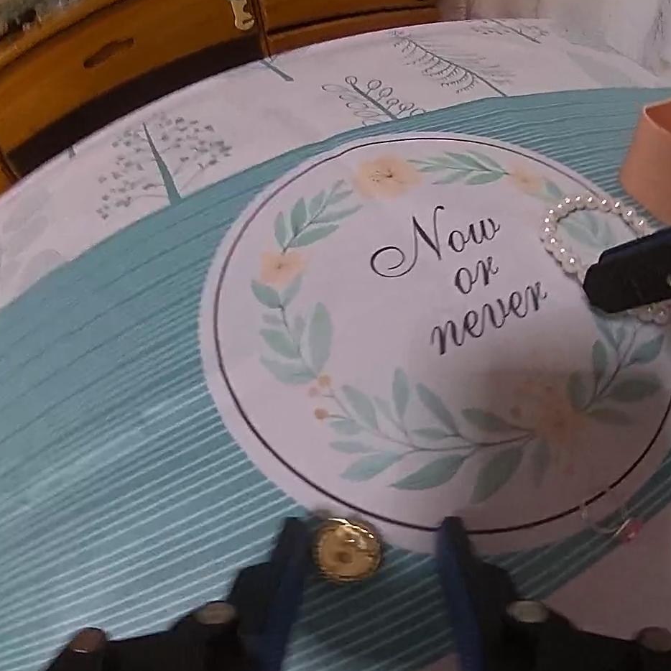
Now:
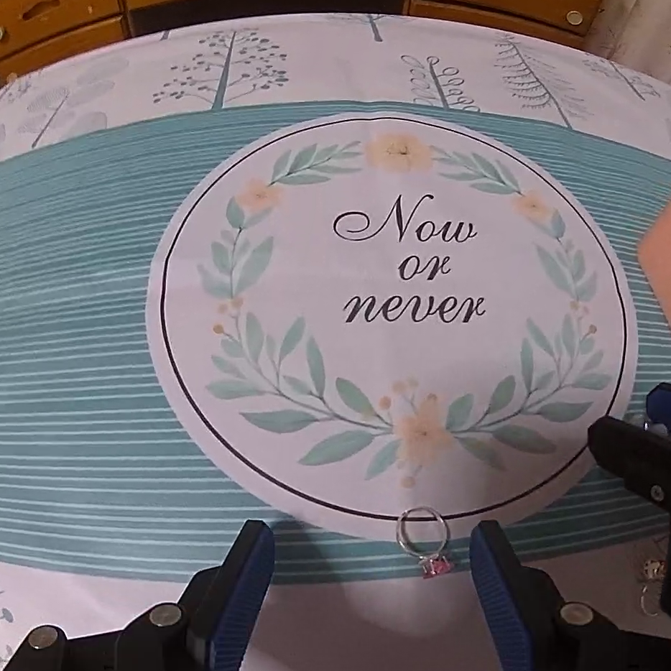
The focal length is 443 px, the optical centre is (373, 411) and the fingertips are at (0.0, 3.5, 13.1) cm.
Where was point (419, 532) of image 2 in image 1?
[598, 510]
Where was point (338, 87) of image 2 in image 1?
[286, 136]
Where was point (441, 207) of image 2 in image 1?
[455, 213]
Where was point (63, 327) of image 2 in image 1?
[140, 483]
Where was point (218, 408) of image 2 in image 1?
[365, 491]
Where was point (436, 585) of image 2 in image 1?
[639, 544]
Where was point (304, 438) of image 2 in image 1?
[464, 479]
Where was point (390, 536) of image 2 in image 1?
[580, 525]
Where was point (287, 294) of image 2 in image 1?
[369, 352]
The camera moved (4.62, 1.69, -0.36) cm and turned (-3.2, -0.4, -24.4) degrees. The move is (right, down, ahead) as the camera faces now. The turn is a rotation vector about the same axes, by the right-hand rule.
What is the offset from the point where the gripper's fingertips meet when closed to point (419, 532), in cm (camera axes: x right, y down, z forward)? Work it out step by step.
Same point in image 1: (598, 510)
Lens distortion: too large to triangulate
Depth by eye ≈ 14.8 cm
Right of the camera ≈ 1.6 cm
Down from the camera ≈ 4.2 cm
From the fingertips = (right, down, depth) − fingertips = (1.6, 4.2, 14.8) − (0.0, 3.5, 13.1) = (1.6, 0.7, 1.7) cm
Is that point where the fingertips would close? maybe
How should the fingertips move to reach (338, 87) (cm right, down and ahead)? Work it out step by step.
Same point in image 1: (286, 136)
Lens distortion: too large to triangulate
Depth by eye ≈ 22.1 cm
Right of the camera ≈ -2.2 cm
Down from the camera ≈ -20.2 cm
From the fingertips = (right, down, depth) − fingertips = (-2.2, -20.2, 22.1) − (0.0, 3.5, 13.1) = (-2.2, -23.7, 9.0) cm
Is that point where the fingertips would close? no
